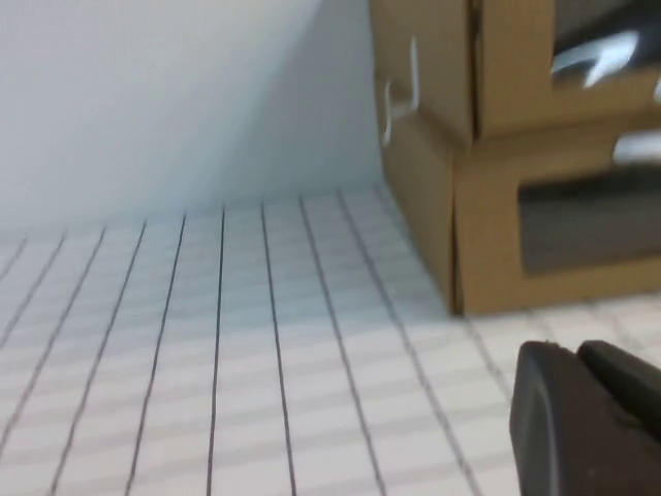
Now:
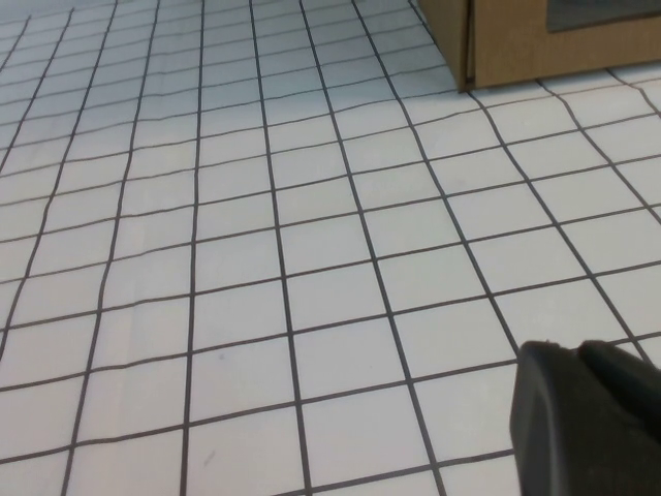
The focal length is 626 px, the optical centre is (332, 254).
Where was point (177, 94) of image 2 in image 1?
[197, 317]
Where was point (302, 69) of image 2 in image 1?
[311, 295]
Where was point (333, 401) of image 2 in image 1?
out of view
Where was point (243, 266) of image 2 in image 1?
out of view
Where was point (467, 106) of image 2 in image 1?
[460, 336]
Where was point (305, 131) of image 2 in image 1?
[314, 356]
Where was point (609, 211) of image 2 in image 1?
hidden
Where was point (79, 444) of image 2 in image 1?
out of view
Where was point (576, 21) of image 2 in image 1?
[550, 265]
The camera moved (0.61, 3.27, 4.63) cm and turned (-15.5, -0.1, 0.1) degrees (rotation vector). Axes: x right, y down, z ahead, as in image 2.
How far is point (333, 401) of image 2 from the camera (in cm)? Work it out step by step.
In image 1: out of view, so can't triangulate
Depth ~ 26.9 cm
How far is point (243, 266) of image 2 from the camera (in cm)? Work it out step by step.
In image 1: out of view, so can't triangulate
Depth ~ 34.1 cm
